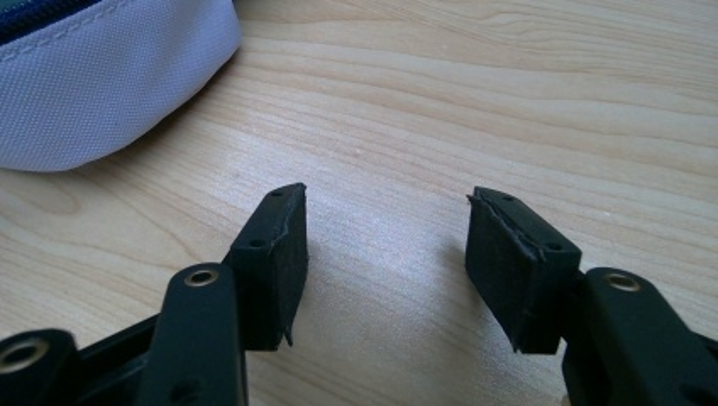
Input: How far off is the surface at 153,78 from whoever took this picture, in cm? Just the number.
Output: 11.0
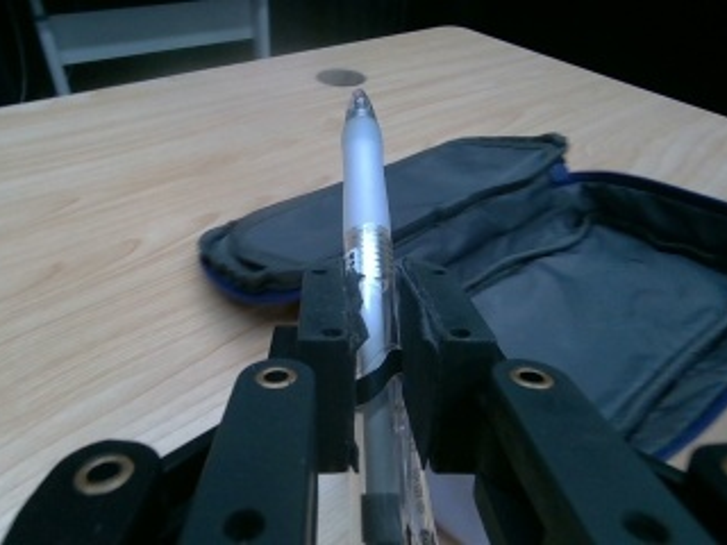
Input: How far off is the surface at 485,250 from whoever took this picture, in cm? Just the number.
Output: 26.7
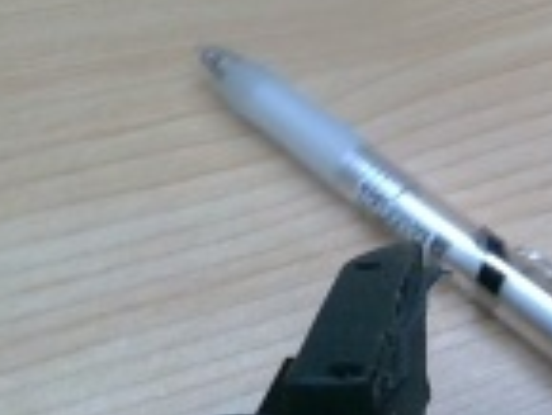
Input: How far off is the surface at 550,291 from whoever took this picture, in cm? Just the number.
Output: 13.5
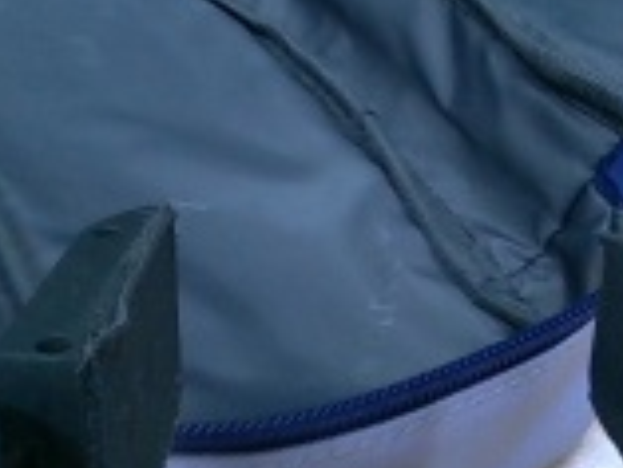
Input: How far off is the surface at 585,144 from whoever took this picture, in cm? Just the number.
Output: 18.9
